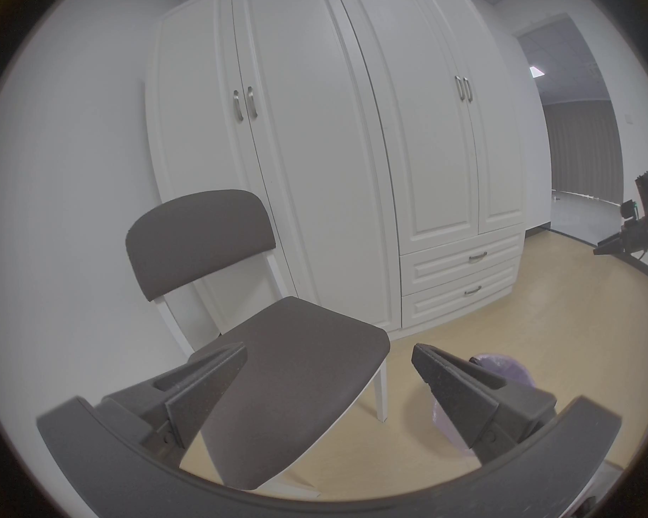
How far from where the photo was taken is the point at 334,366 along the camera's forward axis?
11.88 inches

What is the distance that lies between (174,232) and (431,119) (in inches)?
33.08

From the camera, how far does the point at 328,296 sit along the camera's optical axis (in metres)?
0.686

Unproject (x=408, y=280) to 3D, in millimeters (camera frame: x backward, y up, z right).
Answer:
(-685, -87, 334)

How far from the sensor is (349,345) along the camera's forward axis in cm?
34.0

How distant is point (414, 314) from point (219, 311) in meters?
0.835

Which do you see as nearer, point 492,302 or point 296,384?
point 296,384

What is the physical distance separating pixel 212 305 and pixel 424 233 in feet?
2.862

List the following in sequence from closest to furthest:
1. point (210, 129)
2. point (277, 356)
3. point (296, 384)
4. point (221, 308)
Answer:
point (296, 384) < point (277, 356) < point (210, 129) < point (221, 308)

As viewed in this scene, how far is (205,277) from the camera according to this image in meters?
0.623

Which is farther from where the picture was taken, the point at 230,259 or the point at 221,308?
the point at 221,308

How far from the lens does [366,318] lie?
0.738m

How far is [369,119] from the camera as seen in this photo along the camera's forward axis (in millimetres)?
477

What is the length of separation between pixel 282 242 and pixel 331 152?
324 millimetres

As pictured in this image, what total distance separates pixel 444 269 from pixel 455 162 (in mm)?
426

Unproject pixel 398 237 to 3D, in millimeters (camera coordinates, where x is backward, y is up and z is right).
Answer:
(-620, 76, 265)

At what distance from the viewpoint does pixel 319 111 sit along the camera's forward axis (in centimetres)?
46.1

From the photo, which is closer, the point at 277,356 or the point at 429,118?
the point at 277,356

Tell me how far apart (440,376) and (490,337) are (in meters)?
0.967

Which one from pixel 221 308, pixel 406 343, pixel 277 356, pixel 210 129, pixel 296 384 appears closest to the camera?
pixel 296 384

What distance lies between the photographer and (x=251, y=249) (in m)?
0.499

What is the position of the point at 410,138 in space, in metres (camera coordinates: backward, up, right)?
(-0.501, 0.398, 0.285)

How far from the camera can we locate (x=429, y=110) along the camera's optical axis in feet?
1.520
